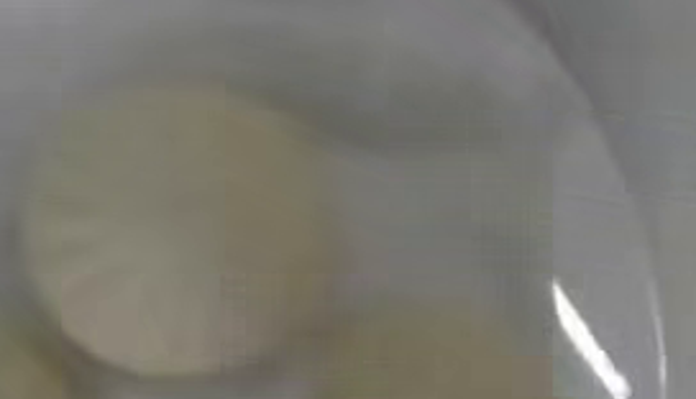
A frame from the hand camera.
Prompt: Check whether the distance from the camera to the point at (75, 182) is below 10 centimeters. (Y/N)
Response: N

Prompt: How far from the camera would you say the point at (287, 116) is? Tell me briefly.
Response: 24.3 centimeters or so.

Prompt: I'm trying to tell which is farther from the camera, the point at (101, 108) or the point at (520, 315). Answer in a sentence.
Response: It would be the point at (520, 315).

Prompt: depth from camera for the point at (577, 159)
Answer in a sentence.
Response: The point at (577, 159) sits about 25.4 centimeters away.

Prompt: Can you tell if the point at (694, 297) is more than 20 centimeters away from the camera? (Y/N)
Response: Y

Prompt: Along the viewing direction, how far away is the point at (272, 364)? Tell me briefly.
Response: 24.3 centimeters, roughly.

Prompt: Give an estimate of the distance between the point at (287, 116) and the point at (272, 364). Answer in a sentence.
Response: My estimate is 7.1 centimeters.

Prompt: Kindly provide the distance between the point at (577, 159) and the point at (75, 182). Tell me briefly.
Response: Looks like 14.3 centimeters.

